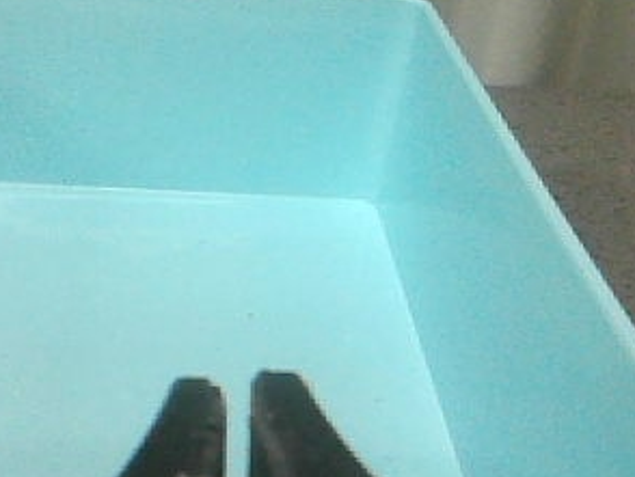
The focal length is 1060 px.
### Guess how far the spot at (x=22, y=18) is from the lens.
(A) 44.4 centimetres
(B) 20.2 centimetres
A

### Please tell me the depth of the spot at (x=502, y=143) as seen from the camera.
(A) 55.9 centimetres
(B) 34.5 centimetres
B

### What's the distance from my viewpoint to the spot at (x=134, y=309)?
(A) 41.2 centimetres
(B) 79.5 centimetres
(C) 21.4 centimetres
A

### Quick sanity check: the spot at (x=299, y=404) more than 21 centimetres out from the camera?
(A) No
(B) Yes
A

